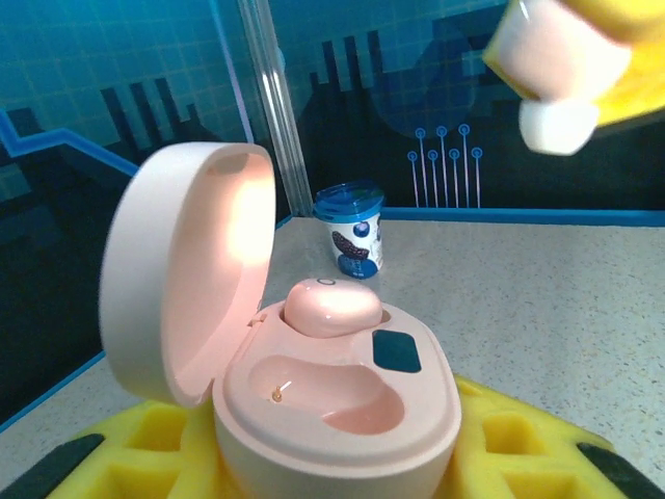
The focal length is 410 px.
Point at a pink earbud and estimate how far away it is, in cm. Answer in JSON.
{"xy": [322, 307], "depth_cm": 8.0}
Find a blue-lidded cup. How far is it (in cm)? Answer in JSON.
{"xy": [349, 207], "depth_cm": 49.8}
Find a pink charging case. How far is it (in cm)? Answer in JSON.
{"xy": [345, 397], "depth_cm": 6.5}
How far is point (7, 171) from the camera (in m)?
0.436
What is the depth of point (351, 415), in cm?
6.3
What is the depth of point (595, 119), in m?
0.076
